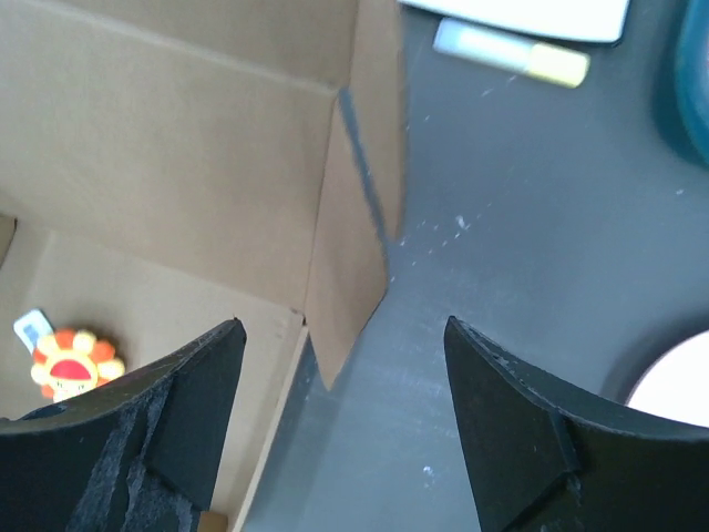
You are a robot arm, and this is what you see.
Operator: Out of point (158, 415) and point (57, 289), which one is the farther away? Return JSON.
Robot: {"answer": "point (57, 289)"}
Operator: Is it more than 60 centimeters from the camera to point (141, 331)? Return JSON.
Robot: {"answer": false}
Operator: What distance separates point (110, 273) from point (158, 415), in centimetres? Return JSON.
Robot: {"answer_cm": 31.7}
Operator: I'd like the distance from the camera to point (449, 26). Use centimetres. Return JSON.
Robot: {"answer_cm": 33.3}
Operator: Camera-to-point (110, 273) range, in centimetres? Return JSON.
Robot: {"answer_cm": 35.4}
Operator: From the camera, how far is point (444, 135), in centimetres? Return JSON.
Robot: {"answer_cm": 34.4}
